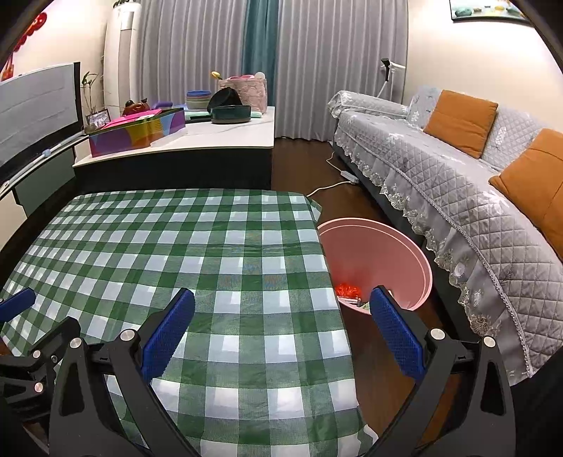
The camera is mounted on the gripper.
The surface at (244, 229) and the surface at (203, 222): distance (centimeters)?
about 7.6cm

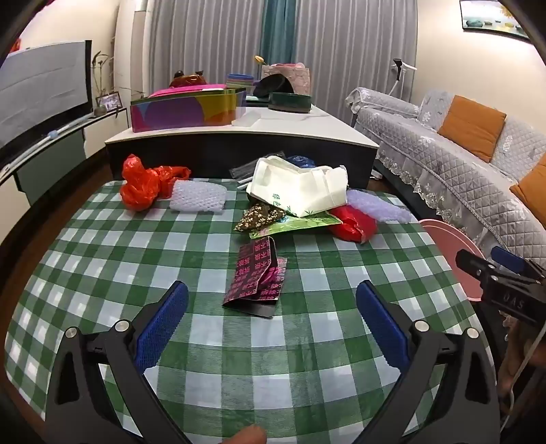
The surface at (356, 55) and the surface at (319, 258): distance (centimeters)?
about 234.1cm

